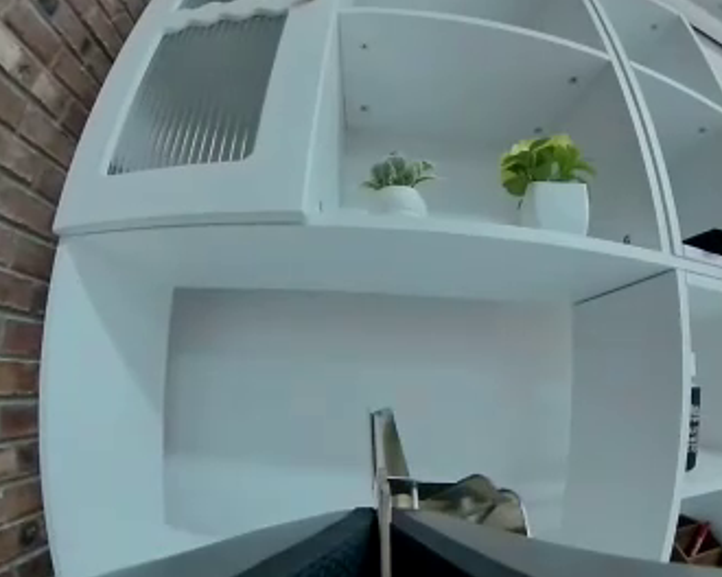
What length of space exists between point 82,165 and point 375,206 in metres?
0.334

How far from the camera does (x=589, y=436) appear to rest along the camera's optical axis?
39.4 cm

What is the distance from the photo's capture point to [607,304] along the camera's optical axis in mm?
406

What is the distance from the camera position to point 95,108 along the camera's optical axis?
0.332 m

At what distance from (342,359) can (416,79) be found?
473mm

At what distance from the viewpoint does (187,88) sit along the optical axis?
1.208 feet

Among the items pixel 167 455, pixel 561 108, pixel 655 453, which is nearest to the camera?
pixel 655 453

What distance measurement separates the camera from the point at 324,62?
0.328 metres

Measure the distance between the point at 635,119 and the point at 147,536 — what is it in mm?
916

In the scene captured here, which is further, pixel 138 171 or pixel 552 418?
pixel 552 418

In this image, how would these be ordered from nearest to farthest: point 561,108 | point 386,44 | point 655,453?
point 655,453
point 386,44
point 561,108

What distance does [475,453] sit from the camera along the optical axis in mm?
533

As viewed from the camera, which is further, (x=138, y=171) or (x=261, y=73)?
(x=261, y=73)

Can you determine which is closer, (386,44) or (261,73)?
(261,73)

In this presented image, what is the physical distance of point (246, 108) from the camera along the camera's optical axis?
13.51 inches

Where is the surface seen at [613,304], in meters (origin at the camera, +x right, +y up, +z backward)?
(0.346, -0.011, -0.390)

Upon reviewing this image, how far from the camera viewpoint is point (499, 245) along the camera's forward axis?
307mm

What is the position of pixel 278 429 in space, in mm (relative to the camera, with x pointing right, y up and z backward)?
(-149, -249, -544)

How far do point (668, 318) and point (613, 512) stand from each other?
0.260 metres

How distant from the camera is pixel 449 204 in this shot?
57.8cm

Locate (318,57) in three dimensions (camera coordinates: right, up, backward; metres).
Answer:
(-0.045, 0.248, -0.327)

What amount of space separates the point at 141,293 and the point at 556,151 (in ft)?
1.877

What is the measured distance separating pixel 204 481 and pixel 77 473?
286mm
